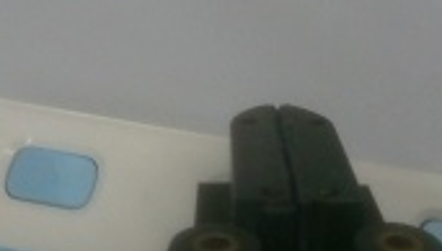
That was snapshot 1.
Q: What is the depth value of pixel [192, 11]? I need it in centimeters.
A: Depth: 16.5 cm.
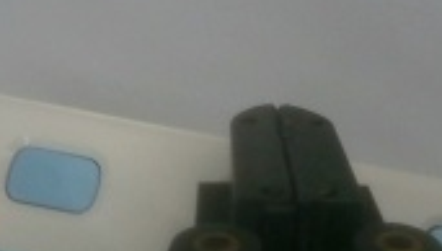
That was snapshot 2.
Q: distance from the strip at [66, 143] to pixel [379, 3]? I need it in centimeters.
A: About 9.7 cm.
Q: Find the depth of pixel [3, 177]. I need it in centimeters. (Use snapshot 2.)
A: That's 11.1 cm.
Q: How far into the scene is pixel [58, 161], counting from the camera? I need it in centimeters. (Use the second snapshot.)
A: That's 11.2 cm.
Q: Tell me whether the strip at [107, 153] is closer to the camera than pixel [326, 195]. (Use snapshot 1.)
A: no
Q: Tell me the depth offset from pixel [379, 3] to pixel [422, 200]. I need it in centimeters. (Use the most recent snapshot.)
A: About -4.6 cm.
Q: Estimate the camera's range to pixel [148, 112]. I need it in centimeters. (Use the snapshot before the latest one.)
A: The depth is 15.2 cm.
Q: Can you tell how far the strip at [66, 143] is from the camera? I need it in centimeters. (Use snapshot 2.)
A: Maybe 11.4 cm.
